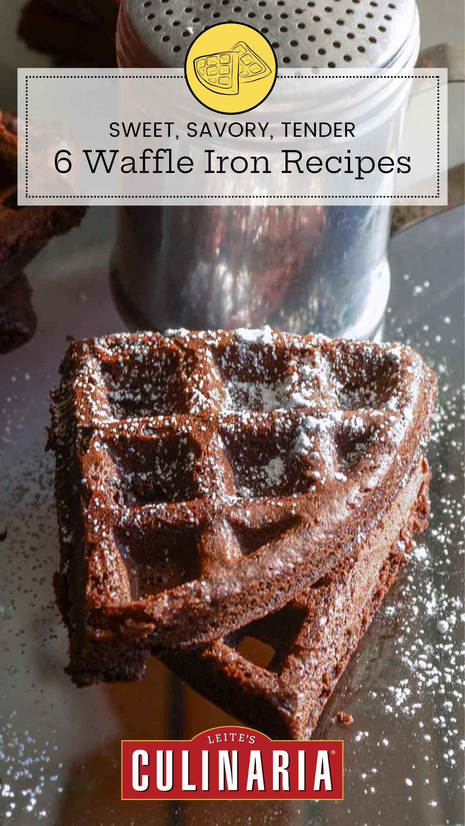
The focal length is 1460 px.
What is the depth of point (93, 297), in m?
0.49
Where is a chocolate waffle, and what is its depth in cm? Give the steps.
Pixel: (218, 480)
Opposite edges: (59, 582), (416, 354)
Size in the image = √((416 − 59)² + (582 − 354)²) = 424 px
Physical size ≈ 11.0 cm
Distance from the camera = focal length × physical size ÷ size in the image = 1460 × 11.0 ÷ 424 = 37.9 cm
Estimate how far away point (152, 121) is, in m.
0.42
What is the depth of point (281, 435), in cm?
38.1
